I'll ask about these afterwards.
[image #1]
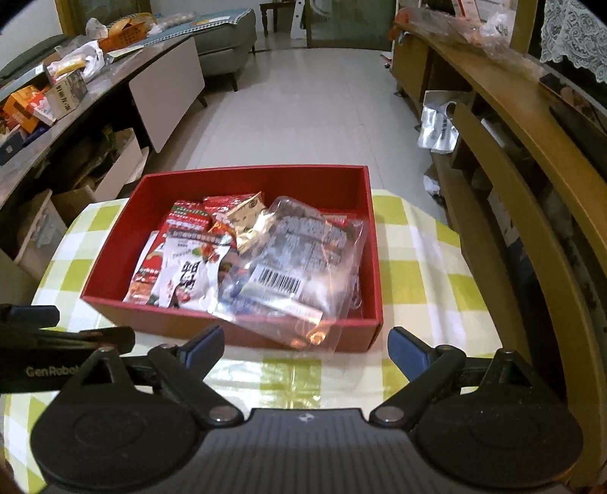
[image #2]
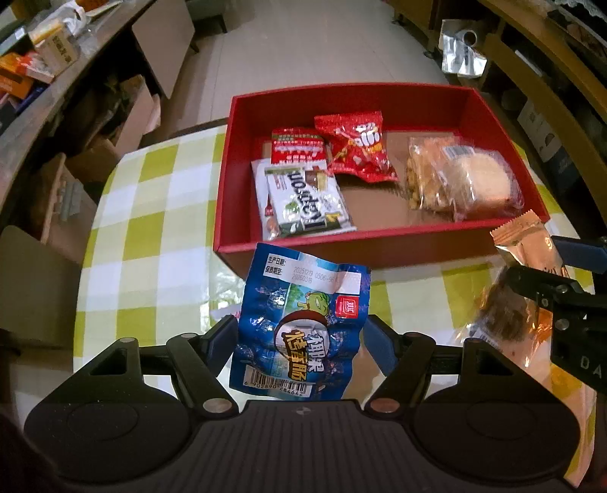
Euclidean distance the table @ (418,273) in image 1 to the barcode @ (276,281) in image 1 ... 16.9 centimeters
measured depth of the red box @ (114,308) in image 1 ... 21.3 centimeters
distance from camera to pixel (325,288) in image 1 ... 20.9 centimeters
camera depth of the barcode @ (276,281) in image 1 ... 20.6 centimeters
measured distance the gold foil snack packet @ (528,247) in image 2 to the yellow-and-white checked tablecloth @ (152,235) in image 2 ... 34.1 centimeters
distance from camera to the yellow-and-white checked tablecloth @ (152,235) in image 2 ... 28.5 centimeters
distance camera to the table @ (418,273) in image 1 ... 29.4 centimeters
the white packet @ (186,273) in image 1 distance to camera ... 24.7 centimeters
